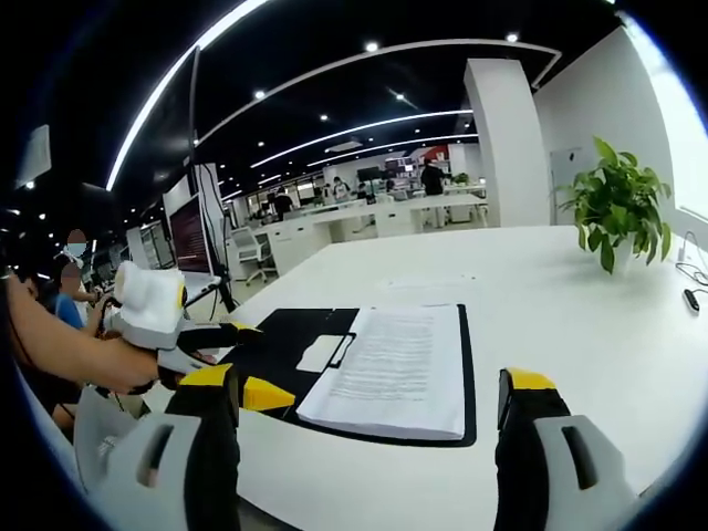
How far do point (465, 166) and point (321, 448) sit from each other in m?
6.96

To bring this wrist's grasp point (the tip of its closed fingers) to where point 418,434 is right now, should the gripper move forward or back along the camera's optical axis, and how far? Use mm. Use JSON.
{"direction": "forward", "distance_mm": 86}

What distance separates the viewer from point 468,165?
562.4 cm

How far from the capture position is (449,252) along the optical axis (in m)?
0.80

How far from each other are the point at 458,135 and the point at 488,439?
6896mm

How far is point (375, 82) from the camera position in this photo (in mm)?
2951

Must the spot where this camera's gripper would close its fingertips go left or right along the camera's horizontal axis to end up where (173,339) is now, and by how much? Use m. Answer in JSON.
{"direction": "left", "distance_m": 0.175}

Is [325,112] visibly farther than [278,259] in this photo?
Yes

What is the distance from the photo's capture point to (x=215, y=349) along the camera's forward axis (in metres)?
0.24

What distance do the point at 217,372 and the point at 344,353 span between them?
282 millimetres

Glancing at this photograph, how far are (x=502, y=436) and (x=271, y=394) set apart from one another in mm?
178

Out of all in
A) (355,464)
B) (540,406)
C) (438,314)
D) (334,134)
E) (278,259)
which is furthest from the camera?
(334,134)

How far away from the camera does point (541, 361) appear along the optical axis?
0.845 ft

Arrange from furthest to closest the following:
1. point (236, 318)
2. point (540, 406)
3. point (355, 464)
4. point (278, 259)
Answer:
1. point (278, 259)
2. point (236, 318)
3. point (355, 464)
4. point (540, 406)

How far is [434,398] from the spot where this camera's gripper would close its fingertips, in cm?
18.0

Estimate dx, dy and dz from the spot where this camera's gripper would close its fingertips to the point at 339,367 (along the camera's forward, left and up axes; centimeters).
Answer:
(22.4, 4.3, -9.2)

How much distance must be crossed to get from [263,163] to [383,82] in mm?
3718

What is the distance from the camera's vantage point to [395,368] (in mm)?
322

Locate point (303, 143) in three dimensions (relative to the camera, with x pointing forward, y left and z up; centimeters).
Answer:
(491.9, 145.0, 310.6)

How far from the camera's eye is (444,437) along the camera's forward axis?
201mm

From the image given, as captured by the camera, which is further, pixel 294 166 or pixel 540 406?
pixel 294 166

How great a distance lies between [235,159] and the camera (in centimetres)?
459.2

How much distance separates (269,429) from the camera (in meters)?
0.25

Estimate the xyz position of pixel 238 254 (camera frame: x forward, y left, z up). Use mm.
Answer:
(3200, 1911, 251)

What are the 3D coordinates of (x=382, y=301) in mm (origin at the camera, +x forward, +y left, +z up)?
(559, -45, -72)

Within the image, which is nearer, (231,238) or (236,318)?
(236,318)

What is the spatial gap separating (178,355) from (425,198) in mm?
3422
